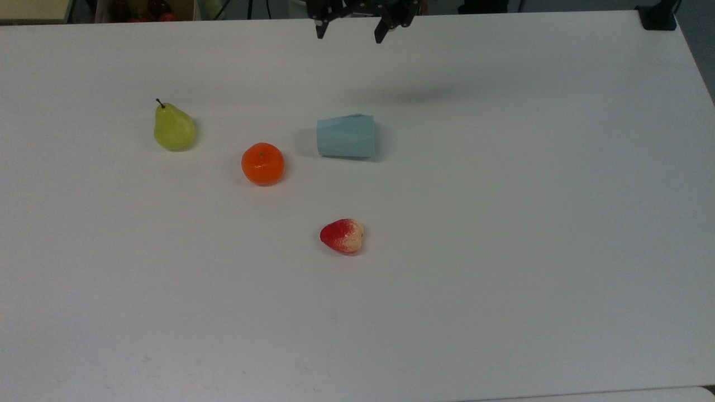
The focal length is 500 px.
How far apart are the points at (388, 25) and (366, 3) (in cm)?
6.1
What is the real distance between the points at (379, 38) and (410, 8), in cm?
7.9
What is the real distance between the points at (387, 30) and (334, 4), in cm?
9.3
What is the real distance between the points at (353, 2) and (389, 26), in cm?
7.8
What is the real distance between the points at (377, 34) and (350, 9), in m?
0.10
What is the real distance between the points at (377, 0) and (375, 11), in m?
0.06
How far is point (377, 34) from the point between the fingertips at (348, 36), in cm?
4.4
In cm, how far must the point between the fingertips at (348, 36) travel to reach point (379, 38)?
4.6
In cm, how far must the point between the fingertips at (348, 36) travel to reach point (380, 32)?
4.7
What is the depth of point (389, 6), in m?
0.68
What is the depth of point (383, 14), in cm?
68.1
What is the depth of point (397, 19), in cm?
71.8
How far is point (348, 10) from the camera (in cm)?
66.2
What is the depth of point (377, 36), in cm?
75.3
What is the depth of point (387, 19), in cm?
69.2
